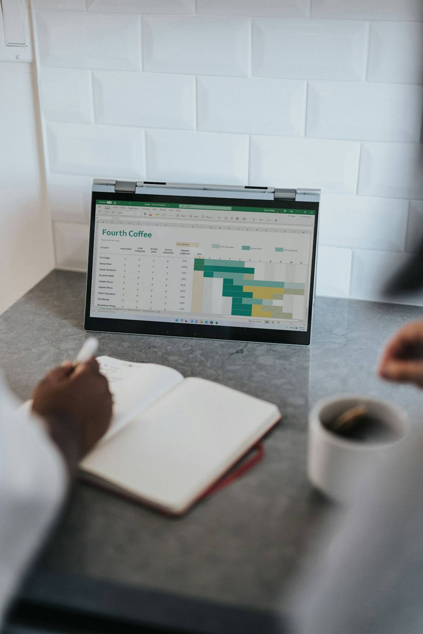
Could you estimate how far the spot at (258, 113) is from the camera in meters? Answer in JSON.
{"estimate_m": 1.25}
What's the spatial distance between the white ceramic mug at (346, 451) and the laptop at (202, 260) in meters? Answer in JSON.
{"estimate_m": 0.41}
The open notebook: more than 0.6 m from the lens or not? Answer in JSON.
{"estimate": true}
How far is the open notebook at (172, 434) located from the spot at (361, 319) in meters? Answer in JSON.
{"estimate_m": 0.43}
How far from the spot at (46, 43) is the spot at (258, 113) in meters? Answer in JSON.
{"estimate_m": 0.32}
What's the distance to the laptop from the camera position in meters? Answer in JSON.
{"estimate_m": 1.17}
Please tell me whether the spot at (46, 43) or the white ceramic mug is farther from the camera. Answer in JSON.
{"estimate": "spot at (46, 43)"}
